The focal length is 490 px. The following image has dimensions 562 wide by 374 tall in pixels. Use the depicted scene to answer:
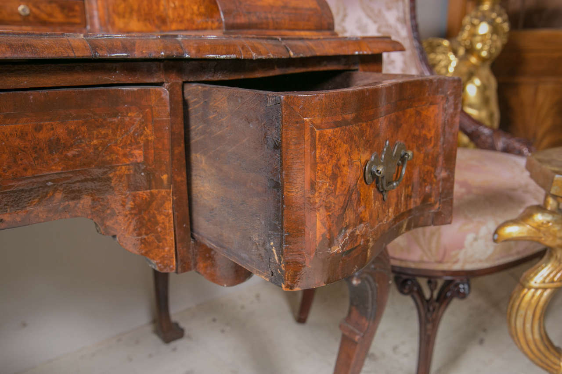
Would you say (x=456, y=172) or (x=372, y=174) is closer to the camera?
(x=372, y=174)

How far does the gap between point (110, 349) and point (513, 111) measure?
1.72 meters

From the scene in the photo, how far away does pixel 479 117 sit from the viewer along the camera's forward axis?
1567 mm

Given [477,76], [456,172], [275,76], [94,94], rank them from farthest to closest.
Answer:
[477,76] > [456,172] > [275,76] > [94,94]

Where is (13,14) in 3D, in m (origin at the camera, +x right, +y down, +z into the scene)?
(-0.34, -0.22, 0.62)

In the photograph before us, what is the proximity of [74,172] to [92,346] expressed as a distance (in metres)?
0.87

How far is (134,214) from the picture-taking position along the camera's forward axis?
0.50 metres

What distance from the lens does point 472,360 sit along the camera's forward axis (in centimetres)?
115

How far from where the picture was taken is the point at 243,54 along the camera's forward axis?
0.48 m

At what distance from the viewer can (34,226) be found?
1027mm

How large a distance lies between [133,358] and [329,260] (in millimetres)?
863

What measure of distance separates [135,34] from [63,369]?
919mm

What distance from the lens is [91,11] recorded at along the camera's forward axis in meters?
0.66

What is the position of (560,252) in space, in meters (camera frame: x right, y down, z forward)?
(0.39, 0.09, 0.68)

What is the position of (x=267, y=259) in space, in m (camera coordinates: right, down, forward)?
(-0.01, 0.07, 0.44)

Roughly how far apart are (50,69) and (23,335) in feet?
2.81

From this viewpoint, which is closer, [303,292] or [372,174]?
[372,174]

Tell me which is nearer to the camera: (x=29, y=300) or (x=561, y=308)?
(x=29, y=300)

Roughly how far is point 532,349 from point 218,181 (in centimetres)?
55

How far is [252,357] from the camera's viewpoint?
115 cm

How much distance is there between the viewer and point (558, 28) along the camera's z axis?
1.93m

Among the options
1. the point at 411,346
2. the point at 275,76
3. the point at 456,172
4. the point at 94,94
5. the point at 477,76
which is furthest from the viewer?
the point at 477,76

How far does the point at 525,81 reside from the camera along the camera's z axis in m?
1.93
